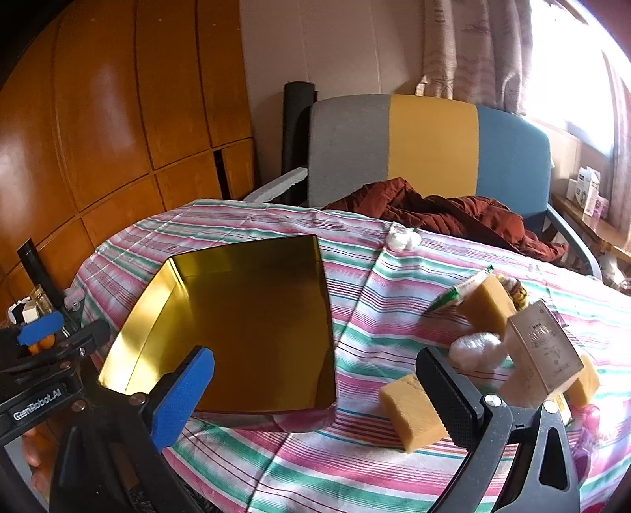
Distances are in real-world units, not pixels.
Please determine how far apart point <331, 439> and point <135, 315> are. Tell me briefly. -> 294 millimetres
What's the distance between point <314, 389> and point <396, 206>? Tell me briefly. -> Around 489 millimetres.
Depth reading at point <119, 377>? Answer in a sentence. -> Its depth is about 208 millimetres.
What depth would a depth sensor at the camera report for point <488, 289>? Answer in a sentence. -> It's about 223 millimetres away.
How far does the camera sit from point <331, 439>? Answer in a sentence. -> The camera is 183 millimetres from point <331, 439>.
Depth of point <314, 389> from the viewer? Tell me briefly. -> Somewhere near 231 millimetres.
